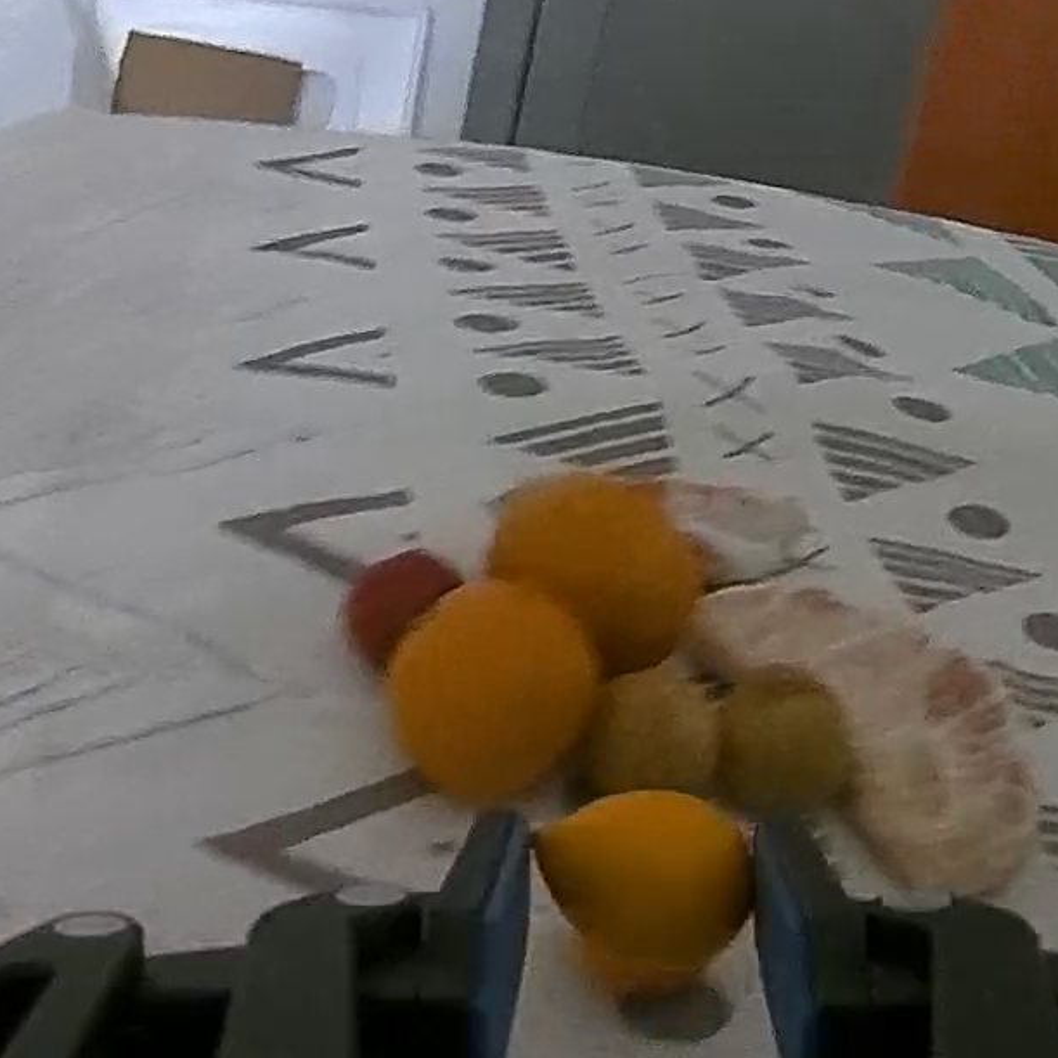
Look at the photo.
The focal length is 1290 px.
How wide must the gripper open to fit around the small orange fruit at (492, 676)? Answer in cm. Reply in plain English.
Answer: About 3.8 centimetres.
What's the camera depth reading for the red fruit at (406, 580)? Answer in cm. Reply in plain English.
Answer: Estimated at 24.9 centimetres.
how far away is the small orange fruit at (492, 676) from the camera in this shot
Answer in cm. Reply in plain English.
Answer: Depth: 21.9 centimetres.
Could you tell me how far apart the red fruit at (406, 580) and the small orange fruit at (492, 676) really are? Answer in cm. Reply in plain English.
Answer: The distance is about 4.0 centimetres.
